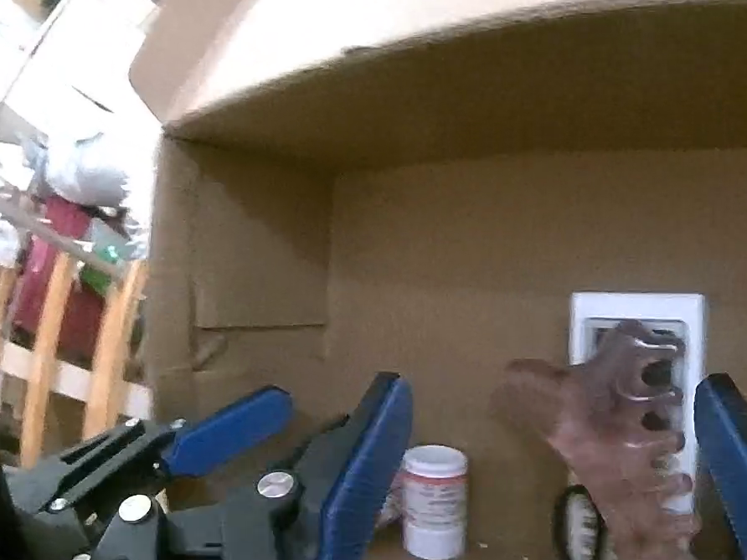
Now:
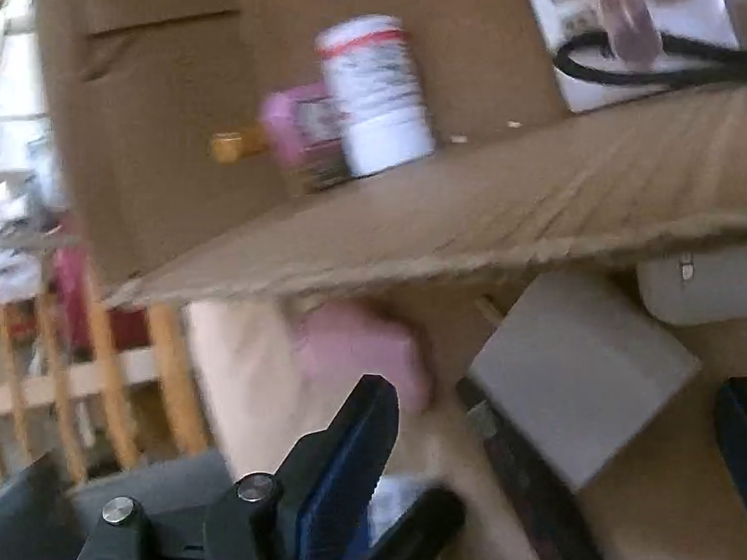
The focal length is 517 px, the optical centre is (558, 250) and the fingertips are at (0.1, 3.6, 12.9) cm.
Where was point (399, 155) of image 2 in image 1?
[439, 555]
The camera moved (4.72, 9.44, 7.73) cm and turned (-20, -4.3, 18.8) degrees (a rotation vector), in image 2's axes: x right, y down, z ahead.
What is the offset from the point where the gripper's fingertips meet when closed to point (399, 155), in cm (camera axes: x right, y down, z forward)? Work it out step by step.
Match in image 1: (439, 555)
Lens distortion: too large to triangulate
Depth ≈ 15.0 cm
Right of the camera ≈ -4.8 cm
Down from the camera ≈ -2.9 cm
From the fingertips = (right, down, depth) − fingertips = (-4.8, -2.9, 15.0) − (0.1, 3.6, 12.9) = (-4.9, -6.5, 2.1) cm
Between the fingers? no
